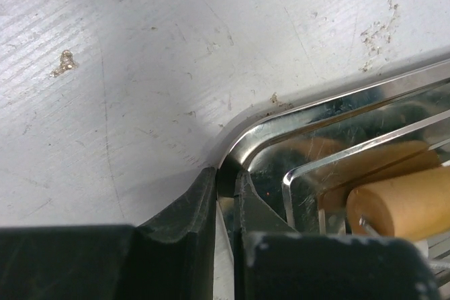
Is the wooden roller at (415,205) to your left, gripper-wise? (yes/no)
No
